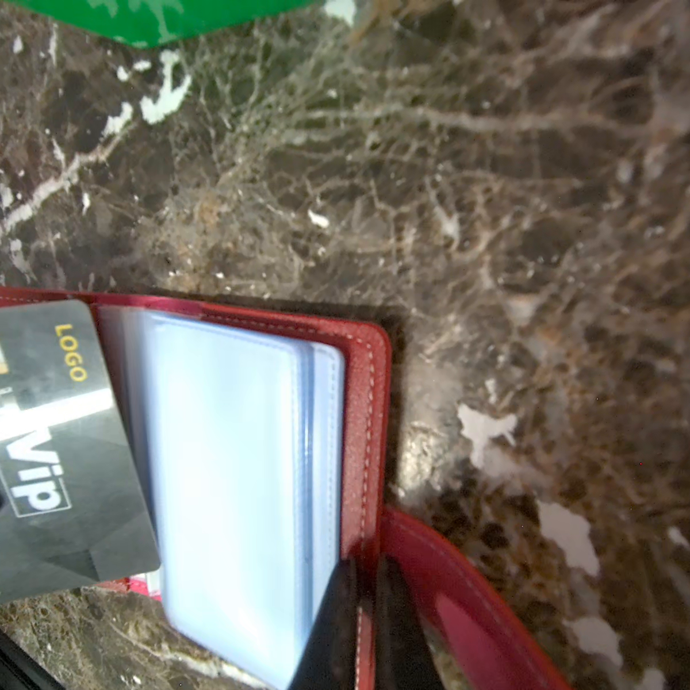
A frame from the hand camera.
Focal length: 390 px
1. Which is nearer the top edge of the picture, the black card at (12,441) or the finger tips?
The black card at (12,441) is closer to the top edge than the finger tips.
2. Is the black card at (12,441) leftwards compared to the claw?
Yes
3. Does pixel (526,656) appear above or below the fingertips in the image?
In the image, pixel (526,656) is below the fingertips.
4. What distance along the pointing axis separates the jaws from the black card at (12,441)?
Looks like 2.7 cm.
